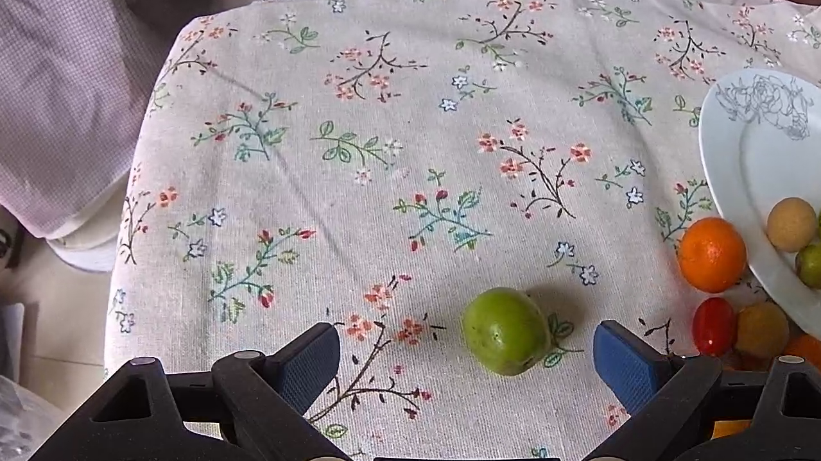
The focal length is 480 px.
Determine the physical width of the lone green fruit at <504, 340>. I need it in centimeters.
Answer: 2.9
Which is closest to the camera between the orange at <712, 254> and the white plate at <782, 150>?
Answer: orange
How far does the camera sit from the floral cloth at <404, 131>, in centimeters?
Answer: 23.7
